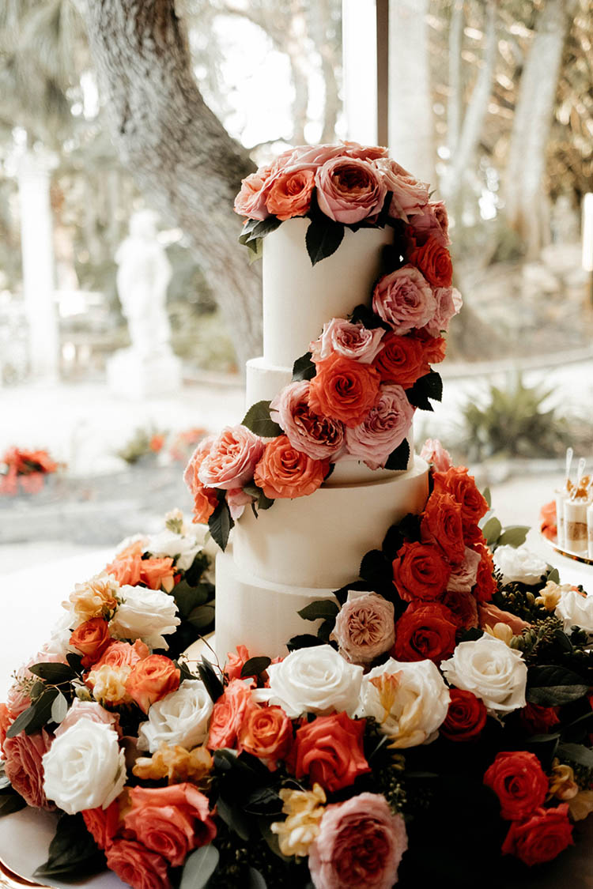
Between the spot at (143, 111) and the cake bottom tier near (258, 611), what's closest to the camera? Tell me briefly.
Closer: the cake bottom tier near (258, 611)
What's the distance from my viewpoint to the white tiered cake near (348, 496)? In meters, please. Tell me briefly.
Roughly 1.45m from the viewpoint.
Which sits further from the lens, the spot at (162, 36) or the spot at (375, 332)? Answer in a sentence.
My answer is the spot at (162, 36).
